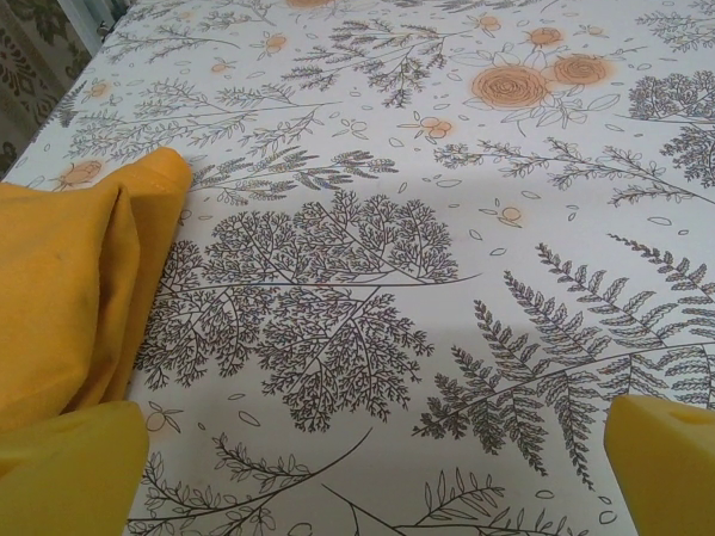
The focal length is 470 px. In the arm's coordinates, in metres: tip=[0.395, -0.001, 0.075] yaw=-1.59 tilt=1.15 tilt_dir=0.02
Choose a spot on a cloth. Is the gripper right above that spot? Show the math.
Cloth: at (72, 260)
Spot straight below the gripper: (393, 491)
Error right in the picture ≈ -0.094 m
Error up in the picture ≈ 0.055 m
Picture right, in the arm's axes = (cos(yaw), sin(yaw)) = (cos(-1.59), sin(-1.59)) = (-0.019, -1.000)
Picture up, in the arm's axes = (-sin(yaw), cos(yaw)) = (1.000, -0.019)
Move = error right × picture right + error up × picture up = -0.094 × (-0.019, -1.000) + 0.055 × (1.000, -0.019) = (0.057, 0.093) m
Goal = tip + move = (0.395, -0.001) + (0.057, 0.093) = (0.452, 0.092) m
Length of the move = √(0.057² + 0.093²) = 0.109 m
Lined up (within 0.02 m)? 0.109 ≥ 0.02, so no
